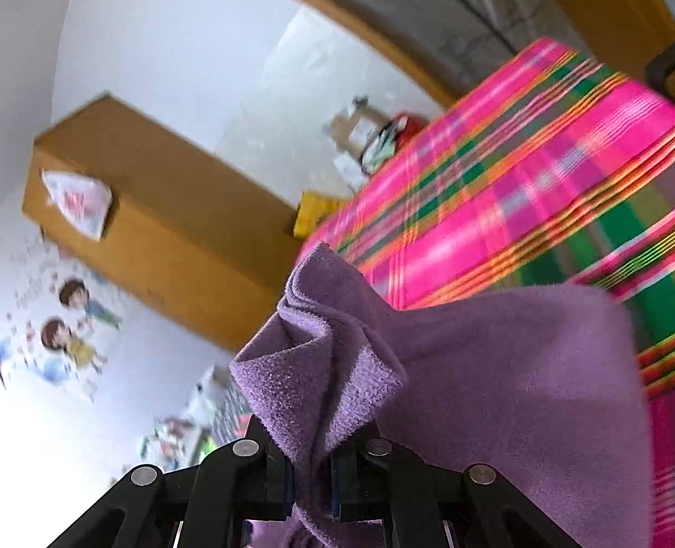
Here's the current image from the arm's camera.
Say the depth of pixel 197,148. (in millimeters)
1595 mm

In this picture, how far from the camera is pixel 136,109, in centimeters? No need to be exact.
145 cm

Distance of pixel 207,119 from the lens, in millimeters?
1491 mm

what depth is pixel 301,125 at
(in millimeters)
1451 mm

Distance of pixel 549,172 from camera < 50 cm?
yes

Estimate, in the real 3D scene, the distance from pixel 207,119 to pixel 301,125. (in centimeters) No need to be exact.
50 cm

